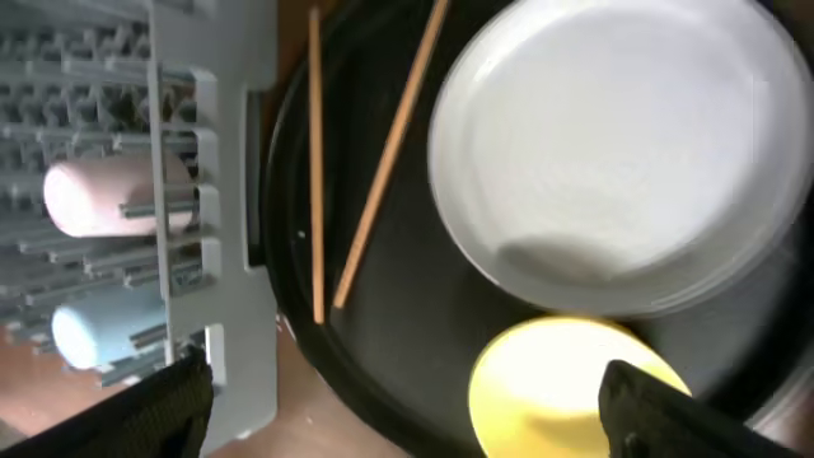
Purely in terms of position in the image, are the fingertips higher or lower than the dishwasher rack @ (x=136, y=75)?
Lower.

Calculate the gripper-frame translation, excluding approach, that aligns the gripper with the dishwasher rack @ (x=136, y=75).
Left: 251 millimeters; up: 42 millimeters.

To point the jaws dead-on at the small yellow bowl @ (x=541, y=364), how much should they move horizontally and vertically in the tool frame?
Right: 91 millimeters; down: 126 millimeters.

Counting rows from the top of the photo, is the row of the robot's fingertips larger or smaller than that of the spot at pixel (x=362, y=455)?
Smaller.

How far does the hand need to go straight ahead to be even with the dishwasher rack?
333 millimeters.

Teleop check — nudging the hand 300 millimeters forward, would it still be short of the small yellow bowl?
No.

